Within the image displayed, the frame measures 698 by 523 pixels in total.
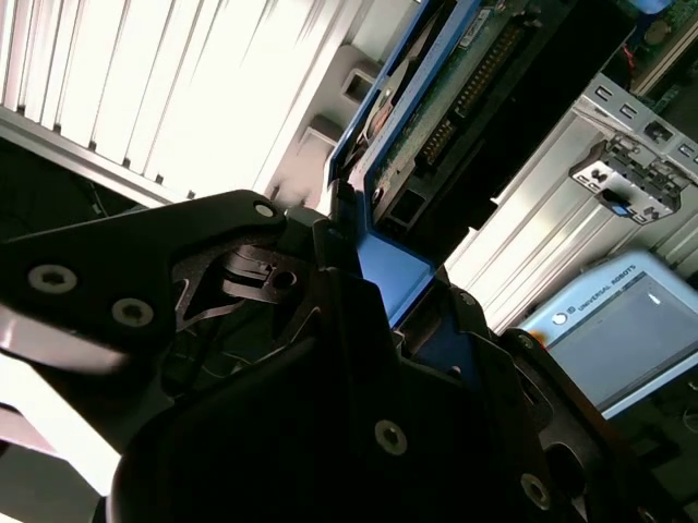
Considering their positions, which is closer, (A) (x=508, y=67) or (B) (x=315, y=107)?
(A) (x=508, y=67)

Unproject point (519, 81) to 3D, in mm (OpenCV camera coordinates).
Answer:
(44, -45, 108)

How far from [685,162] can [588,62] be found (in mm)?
258

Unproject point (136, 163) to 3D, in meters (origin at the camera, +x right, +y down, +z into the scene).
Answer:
(-0.243, -0.110, 0.495)

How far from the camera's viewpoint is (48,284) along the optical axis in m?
0.066

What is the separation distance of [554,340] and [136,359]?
22.98 inches

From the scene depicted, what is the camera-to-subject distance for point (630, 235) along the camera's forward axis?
1.697ft

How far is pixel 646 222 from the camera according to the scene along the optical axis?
37.2 centimetres

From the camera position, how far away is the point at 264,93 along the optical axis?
45.0cm

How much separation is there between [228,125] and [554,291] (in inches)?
17.77

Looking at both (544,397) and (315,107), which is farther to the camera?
(315,107)

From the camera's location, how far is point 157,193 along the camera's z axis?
0.511 metres

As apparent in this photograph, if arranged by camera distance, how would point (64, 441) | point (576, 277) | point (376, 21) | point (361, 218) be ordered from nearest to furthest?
point (64, 441) → point (361, 218) → point (376, 21) → point (576, 277)

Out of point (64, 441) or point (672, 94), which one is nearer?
point (64, 441)

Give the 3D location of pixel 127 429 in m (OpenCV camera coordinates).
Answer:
(-0.033, 0.026, 0.064)

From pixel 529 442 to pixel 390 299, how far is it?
0.064 meters

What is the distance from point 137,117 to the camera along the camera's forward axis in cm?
46.8

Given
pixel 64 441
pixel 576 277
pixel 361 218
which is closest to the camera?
pixel 64 441

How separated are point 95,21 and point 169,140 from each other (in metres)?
0.128

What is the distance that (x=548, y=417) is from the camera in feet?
0.354

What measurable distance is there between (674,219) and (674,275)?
0.066 metres

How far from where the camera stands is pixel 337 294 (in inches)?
3.54

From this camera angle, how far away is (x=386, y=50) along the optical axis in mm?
423
